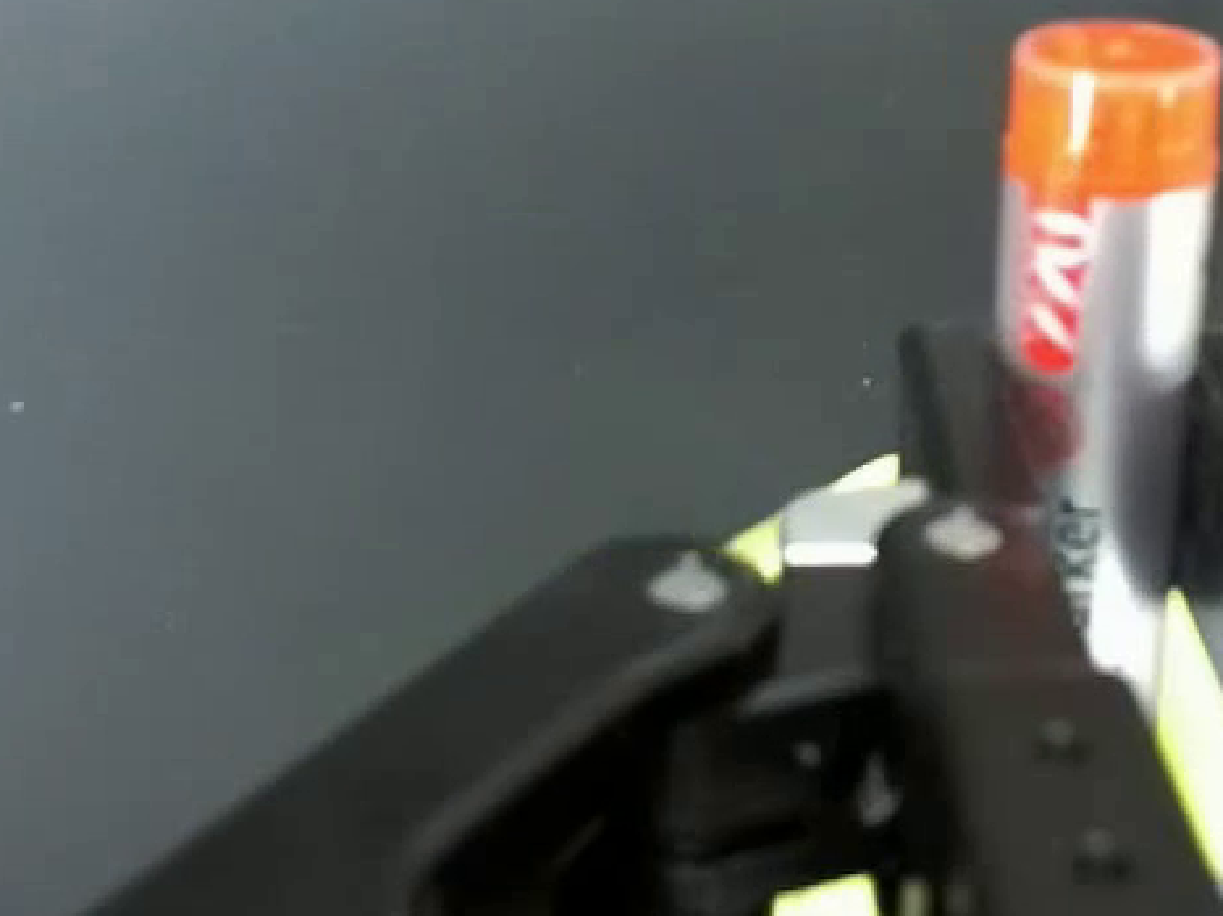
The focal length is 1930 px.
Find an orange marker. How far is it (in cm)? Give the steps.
Position in the image: (1106, 229)
Opposite edges: (1004, 349), (1192, 366)
Apparent size = sqrt((1192 - 1004)**2 + (366 - 349)**2) = 189 px
Real size ~ 1.6 cm
Distance = focal length * real size / apparent size = 1930 * 1.6 / 189 = 16.3 cm
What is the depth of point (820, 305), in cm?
39.3
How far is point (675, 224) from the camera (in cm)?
38.7
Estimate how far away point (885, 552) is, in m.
0.127
